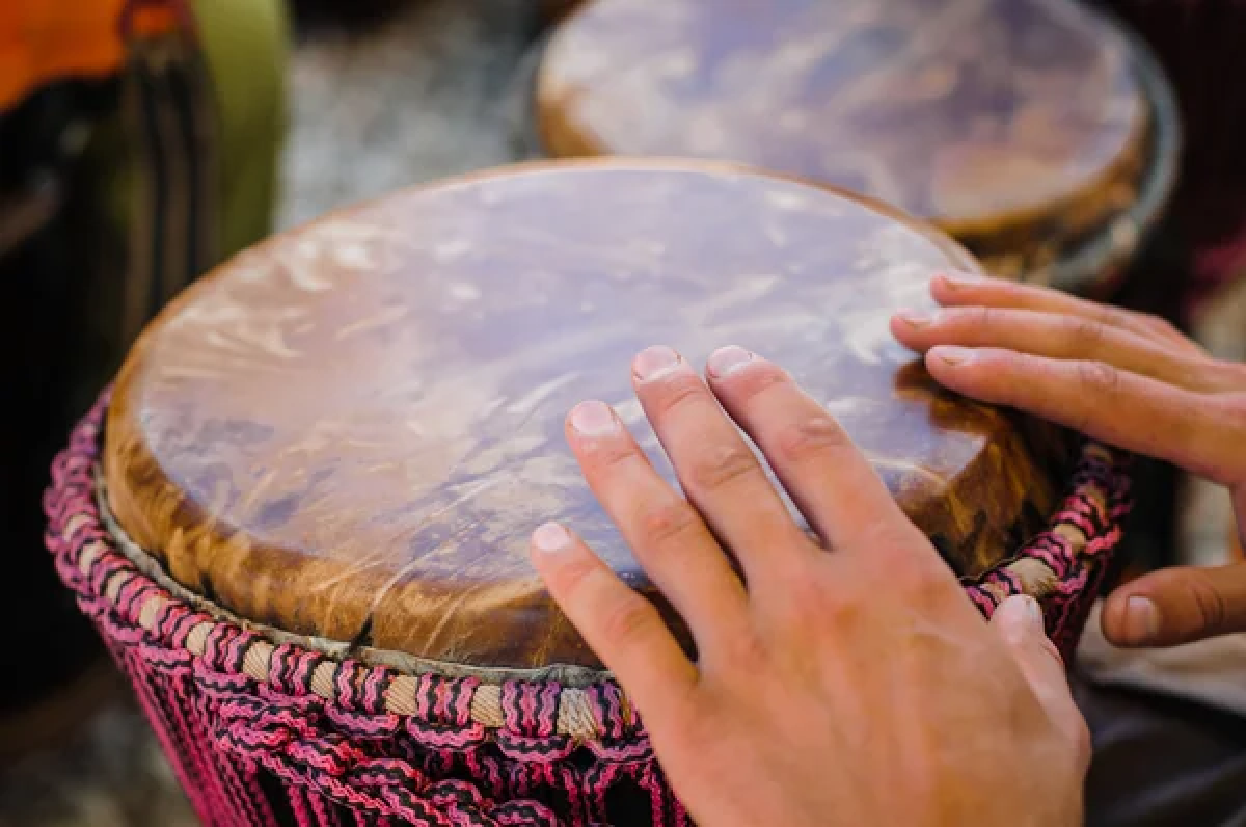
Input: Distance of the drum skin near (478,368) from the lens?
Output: approximately 23.7 in
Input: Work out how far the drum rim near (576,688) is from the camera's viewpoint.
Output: approximately 20.7 in
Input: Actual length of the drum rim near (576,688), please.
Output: approximately 12.5 in
